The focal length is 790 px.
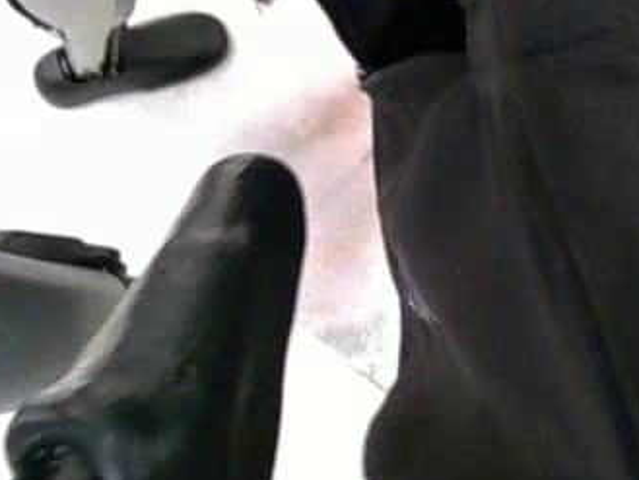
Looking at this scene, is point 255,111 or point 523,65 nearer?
point 523,65

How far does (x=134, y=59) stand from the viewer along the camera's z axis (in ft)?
2.49

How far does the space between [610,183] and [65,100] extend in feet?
2.52

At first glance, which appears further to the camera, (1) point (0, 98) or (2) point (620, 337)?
(1) point (0, 98)

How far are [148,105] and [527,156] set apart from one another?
76.3cm

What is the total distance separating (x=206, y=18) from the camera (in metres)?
0.78

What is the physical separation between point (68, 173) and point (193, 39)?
0.18 m

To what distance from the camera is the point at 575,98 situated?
6.8 cm

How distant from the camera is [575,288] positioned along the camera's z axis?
7.3 cm

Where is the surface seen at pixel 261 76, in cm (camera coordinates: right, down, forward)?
(-5.9, -16.8, 80.3)

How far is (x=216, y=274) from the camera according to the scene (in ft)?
0.24

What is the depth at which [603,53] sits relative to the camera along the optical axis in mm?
67

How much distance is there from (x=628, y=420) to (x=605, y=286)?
0.01 metres

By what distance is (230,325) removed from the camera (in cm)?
7.1

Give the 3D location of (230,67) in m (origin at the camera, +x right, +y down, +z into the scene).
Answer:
(-0.091, -0.178, 0.804)

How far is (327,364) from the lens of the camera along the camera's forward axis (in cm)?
76.8

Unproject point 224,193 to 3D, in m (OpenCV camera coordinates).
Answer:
(-0.010, -0.005, 0.086)

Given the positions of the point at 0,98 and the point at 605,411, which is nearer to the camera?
the point at 605,411

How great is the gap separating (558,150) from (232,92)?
0.75 m

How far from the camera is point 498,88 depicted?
0.241 feet

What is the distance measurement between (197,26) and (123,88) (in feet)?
0.31
